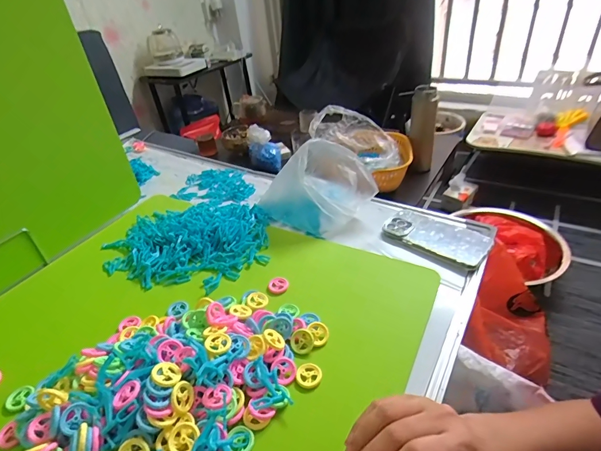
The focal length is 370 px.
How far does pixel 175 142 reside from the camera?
1422 mm

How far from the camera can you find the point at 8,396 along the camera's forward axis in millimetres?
424

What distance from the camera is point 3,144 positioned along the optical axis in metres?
0.626

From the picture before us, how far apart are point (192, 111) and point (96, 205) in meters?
0.995

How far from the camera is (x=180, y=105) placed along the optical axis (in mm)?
1569

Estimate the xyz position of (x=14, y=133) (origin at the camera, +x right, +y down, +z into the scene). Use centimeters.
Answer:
(-49.0, -15.8, 62.7)

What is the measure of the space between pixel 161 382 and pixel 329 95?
1.495 m

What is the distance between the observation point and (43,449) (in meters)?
0.347

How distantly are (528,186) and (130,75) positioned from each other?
1.687 metres

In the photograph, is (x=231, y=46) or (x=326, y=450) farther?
(x=231, y=46)

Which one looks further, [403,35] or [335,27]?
[335,27]

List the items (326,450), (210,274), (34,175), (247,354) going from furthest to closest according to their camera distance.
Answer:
(34,175) > (210,274) > (247,354) > (326,450)

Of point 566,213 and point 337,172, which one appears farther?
point 566,213

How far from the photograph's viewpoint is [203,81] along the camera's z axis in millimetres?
1814

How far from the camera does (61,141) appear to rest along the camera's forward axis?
0.649 m

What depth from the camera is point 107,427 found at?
351mm

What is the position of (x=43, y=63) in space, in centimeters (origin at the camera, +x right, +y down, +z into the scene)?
(-41.6, -26.2, 59.2)

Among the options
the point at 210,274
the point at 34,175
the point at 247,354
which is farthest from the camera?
the point at 34,175

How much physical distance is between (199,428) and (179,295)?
0.219 m

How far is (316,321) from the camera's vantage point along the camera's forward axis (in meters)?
0.474

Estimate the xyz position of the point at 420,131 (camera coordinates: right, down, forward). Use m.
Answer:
(0.297, -0.233, 0.906)

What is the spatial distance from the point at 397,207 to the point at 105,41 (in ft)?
4.431

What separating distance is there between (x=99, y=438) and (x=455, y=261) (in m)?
0.495
